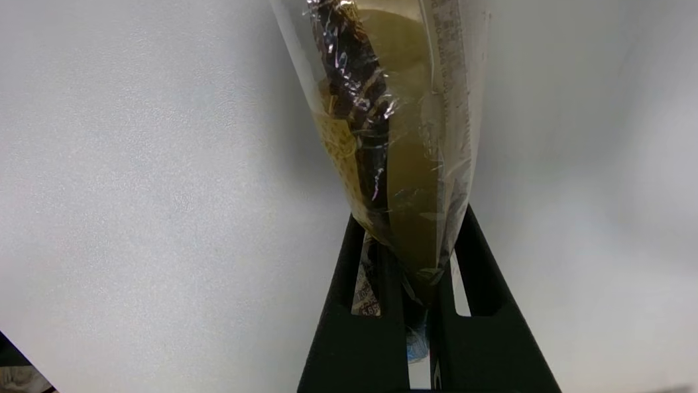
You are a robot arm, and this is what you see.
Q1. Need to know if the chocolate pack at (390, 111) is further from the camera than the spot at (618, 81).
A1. no

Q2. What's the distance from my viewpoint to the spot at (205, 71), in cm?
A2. 11.8 cm

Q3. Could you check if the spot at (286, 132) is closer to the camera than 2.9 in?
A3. no

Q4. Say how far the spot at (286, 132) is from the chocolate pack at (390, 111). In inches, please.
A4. 2.2 in

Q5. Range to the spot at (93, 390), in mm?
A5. 181 mm

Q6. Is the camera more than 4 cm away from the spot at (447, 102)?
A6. yes

